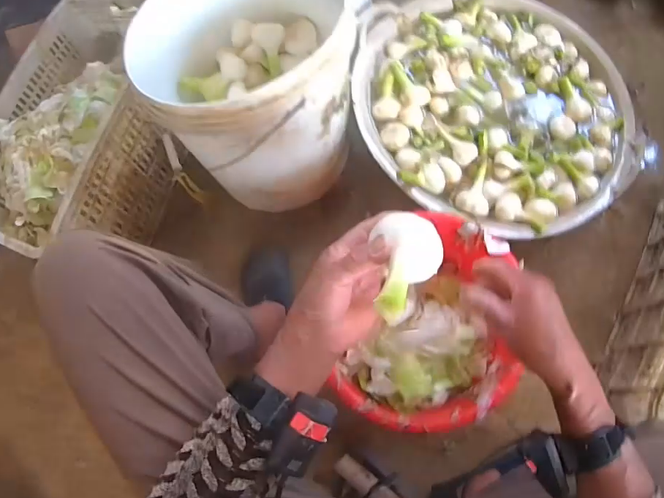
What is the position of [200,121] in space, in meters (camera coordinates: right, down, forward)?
(-0.157, -0.149, 0.500)

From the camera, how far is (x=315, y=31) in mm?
688

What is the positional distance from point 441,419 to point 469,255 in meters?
0.222

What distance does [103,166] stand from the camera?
67.0cm

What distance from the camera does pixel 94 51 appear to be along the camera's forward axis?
83.2cm

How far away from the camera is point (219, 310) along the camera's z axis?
22.46 inches

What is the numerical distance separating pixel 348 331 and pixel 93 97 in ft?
2.167

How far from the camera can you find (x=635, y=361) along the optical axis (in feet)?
1.961

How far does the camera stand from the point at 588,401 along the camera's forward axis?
31.5 centimetres

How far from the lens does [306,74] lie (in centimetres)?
49.5

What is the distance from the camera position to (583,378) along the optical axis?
31.8 centimetres

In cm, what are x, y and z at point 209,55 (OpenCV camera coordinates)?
(-22.4, -34.1, 72.4)

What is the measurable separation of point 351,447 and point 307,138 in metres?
0.552

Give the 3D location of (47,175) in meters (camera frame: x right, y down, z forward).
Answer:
(-0.490, -0.120, 0.647)

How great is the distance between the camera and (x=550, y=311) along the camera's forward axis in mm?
347
